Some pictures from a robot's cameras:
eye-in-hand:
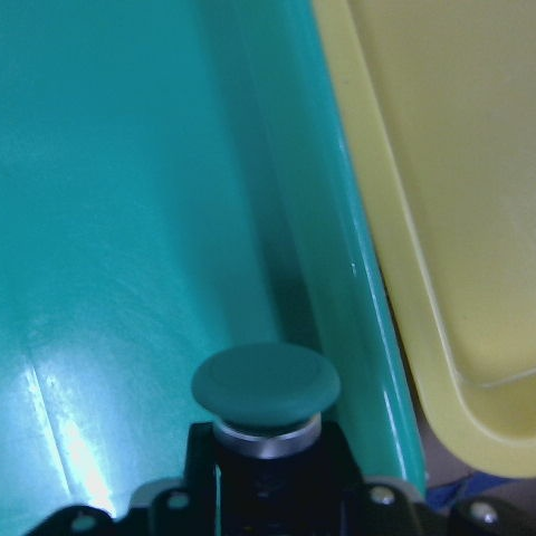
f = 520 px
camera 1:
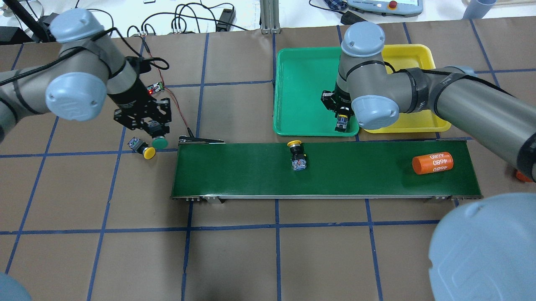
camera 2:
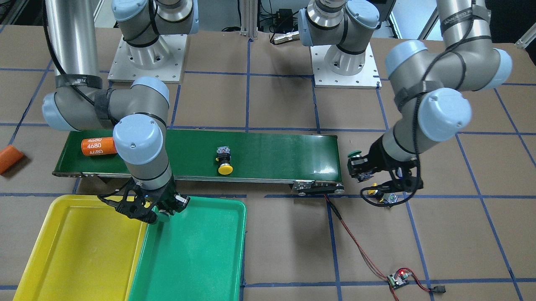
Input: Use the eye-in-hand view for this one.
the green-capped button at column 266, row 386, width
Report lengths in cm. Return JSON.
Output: {"result_cm": 4.0}
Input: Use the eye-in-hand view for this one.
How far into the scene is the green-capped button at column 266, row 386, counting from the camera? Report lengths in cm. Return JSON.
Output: {"result_cm": 13.6}
